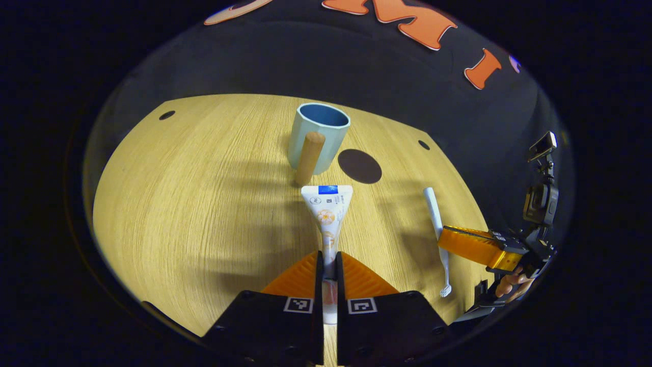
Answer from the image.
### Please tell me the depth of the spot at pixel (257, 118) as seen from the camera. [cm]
roughly 33.7 cm

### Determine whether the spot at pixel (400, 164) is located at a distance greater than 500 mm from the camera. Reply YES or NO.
NO

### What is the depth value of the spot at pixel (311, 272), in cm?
roughly 10.7 cm

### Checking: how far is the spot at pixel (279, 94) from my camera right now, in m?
roughly 0.432 m

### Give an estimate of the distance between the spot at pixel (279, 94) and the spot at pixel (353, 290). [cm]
roughly 56.6 cm

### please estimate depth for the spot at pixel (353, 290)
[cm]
roughly 8.3 cm

